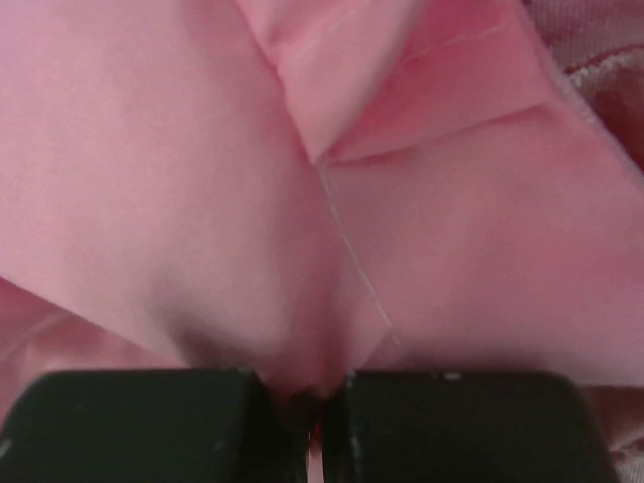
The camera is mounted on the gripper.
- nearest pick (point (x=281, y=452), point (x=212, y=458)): point (x=212, y=458)
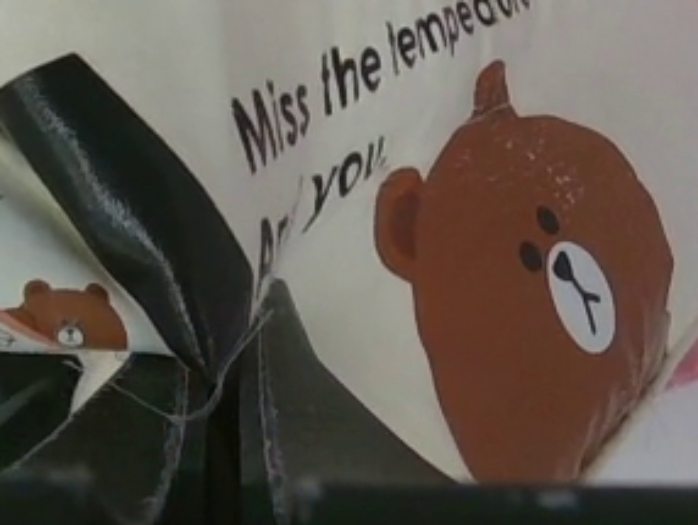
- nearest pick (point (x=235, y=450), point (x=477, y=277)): point (x=235, y=450)
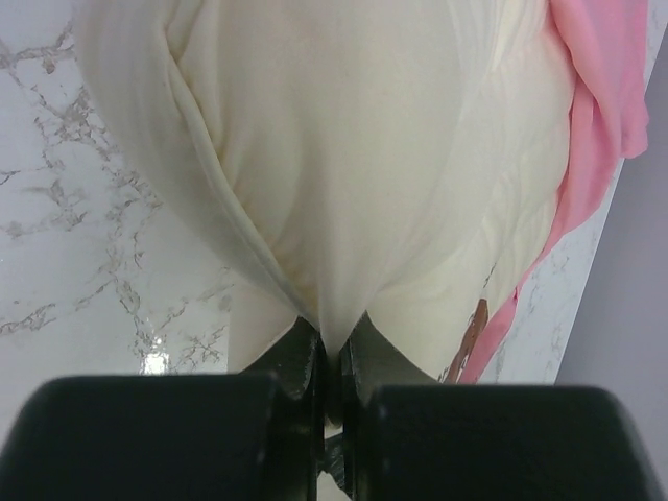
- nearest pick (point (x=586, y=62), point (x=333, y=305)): point (x=333, y=305)
